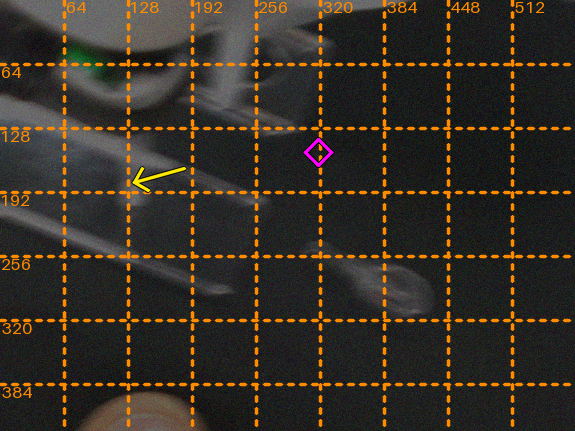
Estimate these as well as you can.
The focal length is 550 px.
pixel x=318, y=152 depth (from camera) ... 53 cm
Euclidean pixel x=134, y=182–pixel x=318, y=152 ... 18 cm
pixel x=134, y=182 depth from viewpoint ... 42 cm
